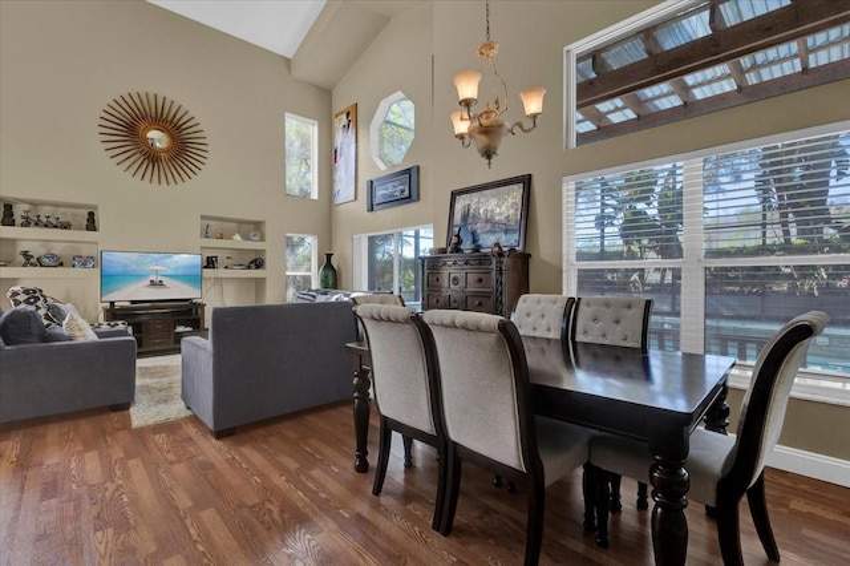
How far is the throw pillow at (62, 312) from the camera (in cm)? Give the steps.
Opposite edges: (51, 296), (61, 325)
Real size ≈ 30.7 cm
Size in the image = √((61 − 51)² + (325 − 296)²) = 31 px
Focal length ≈ 410 px
Depth = focal length × real size / size in the image = 410 × 30.7 / 31 = 406.0 cm
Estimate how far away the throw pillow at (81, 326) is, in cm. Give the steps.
Opposite edges: (68, 313), (96, 339)
Real size ≈ 32.5 cm
Size in the image = √((96 − 68)² + (339 − 313)²) = 38 px
Depth = focal length × real size / size in the image = 410 × 32.5 / 38 = 350.7 cm
